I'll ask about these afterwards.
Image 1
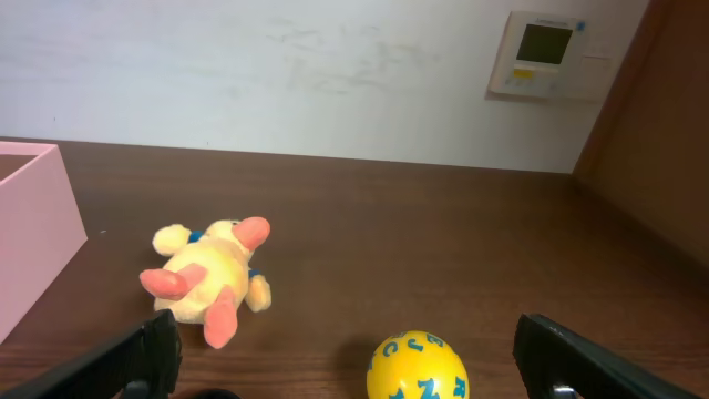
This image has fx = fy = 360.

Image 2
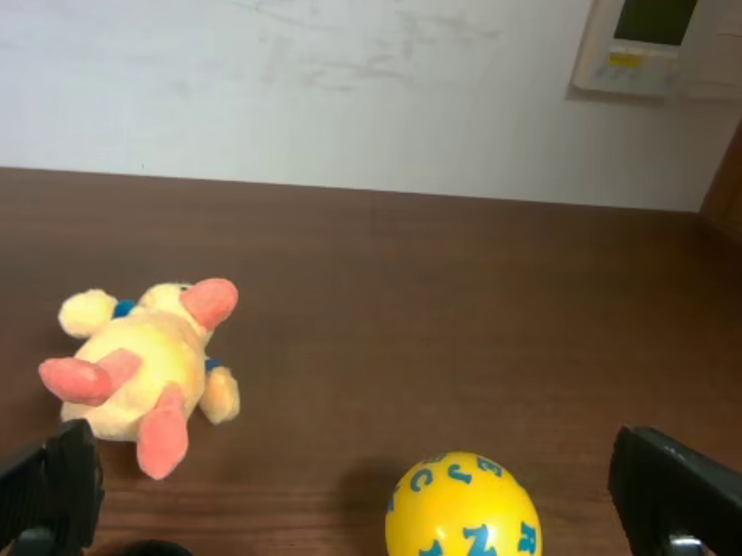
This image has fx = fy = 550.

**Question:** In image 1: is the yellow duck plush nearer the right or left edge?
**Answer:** left

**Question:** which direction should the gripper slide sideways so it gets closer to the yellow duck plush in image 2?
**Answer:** left

